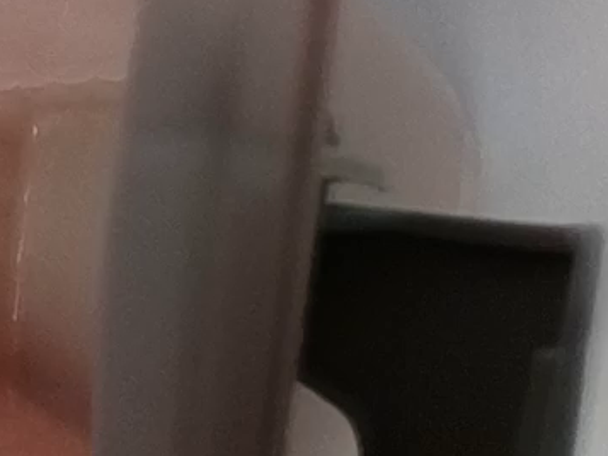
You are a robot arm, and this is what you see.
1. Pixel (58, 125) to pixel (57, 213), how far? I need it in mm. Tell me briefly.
Roughly 45mm in a straight line.
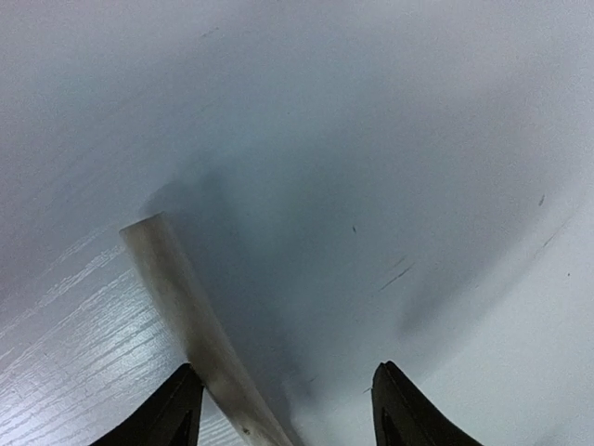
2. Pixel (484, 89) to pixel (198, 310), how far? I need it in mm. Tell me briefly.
Roughly 128mm in a straight line.
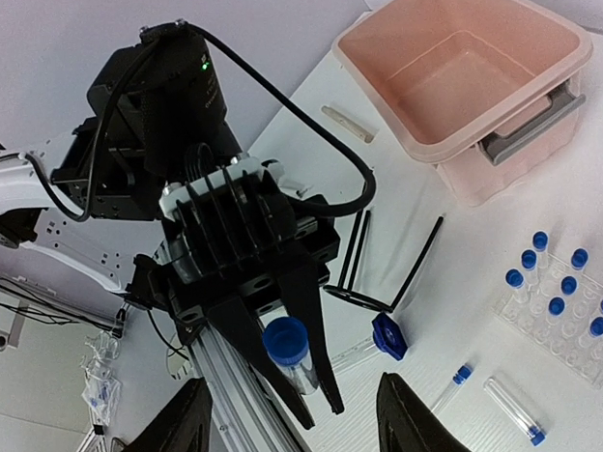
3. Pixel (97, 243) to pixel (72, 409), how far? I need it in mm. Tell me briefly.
Roughly 1500mm in a straight line.
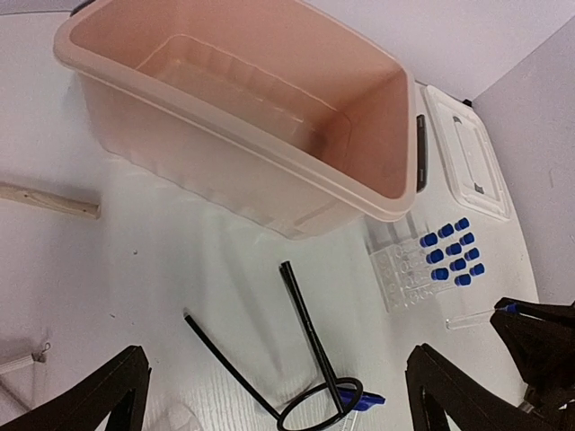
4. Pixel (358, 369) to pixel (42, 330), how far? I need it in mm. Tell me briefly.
Roughly 312mm in a straight line.
